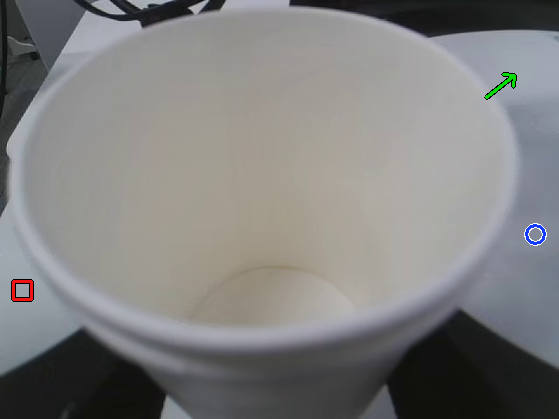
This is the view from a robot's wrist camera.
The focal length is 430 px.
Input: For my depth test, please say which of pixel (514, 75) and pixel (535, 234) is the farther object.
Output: pixel (514, 75)
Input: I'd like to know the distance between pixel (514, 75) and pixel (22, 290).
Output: 14.1in
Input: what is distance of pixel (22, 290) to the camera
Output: 8.6in
